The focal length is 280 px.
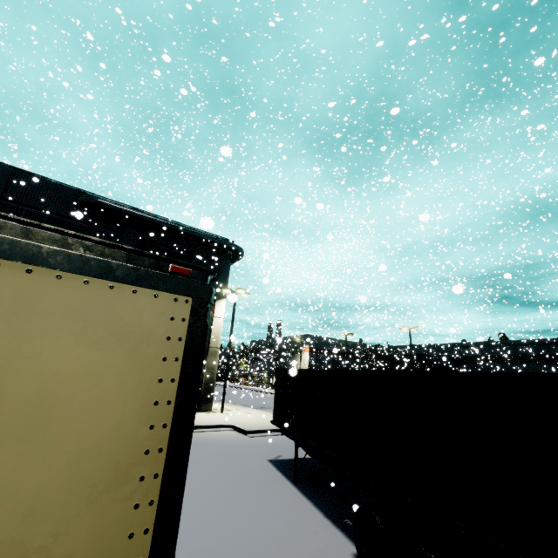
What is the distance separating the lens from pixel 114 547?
1.33m

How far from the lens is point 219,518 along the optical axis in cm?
675

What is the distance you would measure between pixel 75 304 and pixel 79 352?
25 cm

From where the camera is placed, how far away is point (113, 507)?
1.36 metres

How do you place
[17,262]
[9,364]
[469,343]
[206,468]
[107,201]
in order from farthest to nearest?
[469,343], [107,201], [206,468], [17,262], [9,364]

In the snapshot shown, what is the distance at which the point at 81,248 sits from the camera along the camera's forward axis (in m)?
1.57

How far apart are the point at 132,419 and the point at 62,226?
2338 centimetres

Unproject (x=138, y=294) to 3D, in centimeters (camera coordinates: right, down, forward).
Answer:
(-83, 9, 165)

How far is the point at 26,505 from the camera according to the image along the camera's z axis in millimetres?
1203

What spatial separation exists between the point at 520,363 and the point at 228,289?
49.1 metres

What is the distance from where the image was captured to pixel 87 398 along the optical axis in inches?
55.2

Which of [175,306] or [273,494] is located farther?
[273,494]

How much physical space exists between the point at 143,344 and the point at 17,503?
787 millimetres

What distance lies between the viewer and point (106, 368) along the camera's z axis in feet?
4.85

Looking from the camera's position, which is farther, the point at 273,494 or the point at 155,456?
the point at 273,494

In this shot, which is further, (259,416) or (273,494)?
(259,416)

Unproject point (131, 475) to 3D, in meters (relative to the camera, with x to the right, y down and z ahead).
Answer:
(-0.76, 1.01, 1.43)

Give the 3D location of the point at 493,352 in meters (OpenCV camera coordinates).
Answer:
(36.66, 12.57, 47.59)

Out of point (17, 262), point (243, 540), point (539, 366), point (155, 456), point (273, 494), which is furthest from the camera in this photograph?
point (539, 366)

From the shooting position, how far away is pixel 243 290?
2395cm

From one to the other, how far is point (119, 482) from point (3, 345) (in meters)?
0.86

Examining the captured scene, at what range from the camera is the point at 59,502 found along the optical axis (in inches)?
49.7

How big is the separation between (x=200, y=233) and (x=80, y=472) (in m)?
23.8
